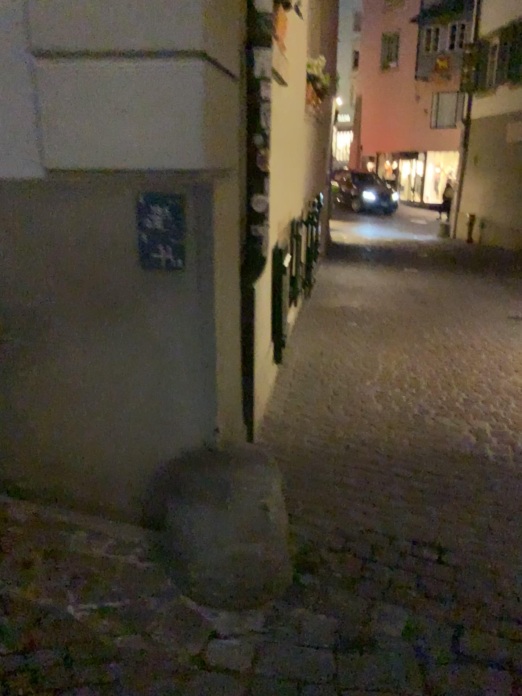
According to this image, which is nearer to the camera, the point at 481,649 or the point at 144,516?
the point at 481,649

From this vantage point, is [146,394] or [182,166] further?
[146,394]

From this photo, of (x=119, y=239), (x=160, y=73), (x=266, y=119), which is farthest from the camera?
(x=266, y=119)

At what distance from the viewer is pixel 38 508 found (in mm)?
2119

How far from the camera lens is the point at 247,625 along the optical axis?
70.8 inches

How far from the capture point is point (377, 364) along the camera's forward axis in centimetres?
453

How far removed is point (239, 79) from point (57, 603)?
191 cm

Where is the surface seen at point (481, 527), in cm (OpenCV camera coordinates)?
(91, 77, 238)

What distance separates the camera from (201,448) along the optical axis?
2004mm

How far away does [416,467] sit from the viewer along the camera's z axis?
9.49ft

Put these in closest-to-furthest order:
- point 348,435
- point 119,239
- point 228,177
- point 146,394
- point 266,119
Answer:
point 119,239 → point 146,394 → point 228,177 → point 266,119 → point 348,435

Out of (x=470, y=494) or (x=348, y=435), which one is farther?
(x=348, y=435)

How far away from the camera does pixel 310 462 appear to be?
2904mm

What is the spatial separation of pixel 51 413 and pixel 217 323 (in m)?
0.67

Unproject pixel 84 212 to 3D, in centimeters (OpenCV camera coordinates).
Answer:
(-54, -40, 179)

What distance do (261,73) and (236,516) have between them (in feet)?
5.64

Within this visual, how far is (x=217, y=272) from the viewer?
2119mm

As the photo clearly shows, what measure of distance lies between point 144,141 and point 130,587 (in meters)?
1.40

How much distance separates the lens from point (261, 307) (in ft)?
11.9

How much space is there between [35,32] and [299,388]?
8.93 feet

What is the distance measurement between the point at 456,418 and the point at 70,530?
2397 mm

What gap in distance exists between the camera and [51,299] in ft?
6.23

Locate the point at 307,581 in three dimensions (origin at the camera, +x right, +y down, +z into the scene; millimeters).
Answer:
(165, 842, 2018)
